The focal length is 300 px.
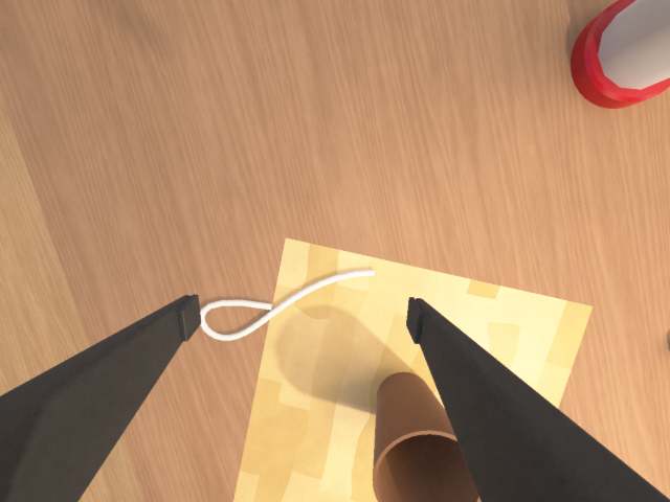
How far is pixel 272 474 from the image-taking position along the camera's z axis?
0.356 metres

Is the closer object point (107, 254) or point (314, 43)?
point (314, 43)

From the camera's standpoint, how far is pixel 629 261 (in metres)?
0.308

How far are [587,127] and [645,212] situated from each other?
10.4cm

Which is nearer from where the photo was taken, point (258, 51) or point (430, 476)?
point (430, 476)

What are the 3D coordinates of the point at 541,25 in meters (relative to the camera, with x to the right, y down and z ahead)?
(0.195, -0.213, 0.286)

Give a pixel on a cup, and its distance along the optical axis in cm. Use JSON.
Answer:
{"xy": [418, 456], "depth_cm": 29.4}

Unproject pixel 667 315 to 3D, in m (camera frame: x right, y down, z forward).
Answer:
(0.343, 0.066, 0.312)

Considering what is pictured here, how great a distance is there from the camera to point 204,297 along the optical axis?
334 mm

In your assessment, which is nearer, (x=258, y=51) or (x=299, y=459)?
(x=258, y=51)

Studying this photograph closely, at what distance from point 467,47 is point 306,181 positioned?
7.91 inches

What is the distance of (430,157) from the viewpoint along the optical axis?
0.305 m

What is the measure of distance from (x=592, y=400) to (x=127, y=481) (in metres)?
1.423

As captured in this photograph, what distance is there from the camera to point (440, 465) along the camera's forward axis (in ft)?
0.905

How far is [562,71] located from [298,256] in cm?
31.3

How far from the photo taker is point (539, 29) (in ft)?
0.939

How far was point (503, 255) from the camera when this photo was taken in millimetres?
313

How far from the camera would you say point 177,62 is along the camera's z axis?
30.5cm
